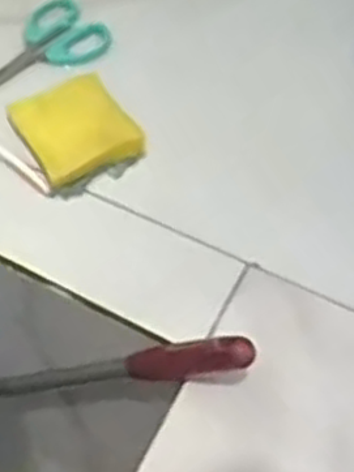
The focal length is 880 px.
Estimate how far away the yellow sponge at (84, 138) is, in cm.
61.0
